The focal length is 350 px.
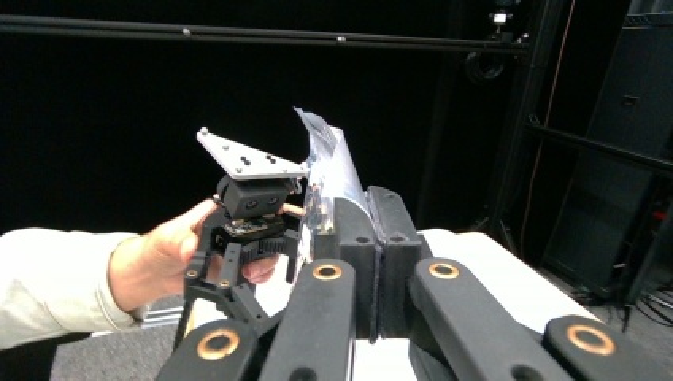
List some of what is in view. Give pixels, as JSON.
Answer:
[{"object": "bag", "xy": [329, 154]}]

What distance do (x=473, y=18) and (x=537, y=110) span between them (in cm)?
45.0

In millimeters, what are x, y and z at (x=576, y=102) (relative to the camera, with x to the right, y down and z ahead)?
(876, -319, 1244)

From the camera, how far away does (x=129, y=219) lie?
3.818 ft

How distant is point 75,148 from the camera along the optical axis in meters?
1.021

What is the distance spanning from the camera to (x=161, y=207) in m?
1.181

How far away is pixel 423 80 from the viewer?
1308 mm

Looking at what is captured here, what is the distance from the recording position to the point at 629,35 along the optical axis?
4.315 ft

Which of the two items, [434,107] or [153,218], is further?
[434,107]

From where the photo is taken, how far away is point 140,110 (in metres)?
1.037

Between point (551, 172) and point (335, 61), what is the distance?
3.193ft

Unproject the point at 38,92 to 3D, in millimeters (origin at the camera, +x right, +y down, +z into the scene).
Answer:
(-812, -266, 936)

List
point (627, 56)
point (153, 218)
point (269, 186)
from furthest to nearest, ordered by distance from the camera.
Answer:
point (627, 56) → point (153, 218) → point (269, 186)

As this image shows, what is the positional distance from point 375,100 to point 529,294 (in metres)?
0.902

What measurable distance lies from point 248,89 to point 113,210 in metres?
0.598

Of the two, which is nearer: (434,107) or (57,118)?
(57,118)

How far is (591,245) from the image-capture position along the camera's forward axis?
4.874 ft

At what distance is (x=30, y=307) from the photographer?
322 millimetres
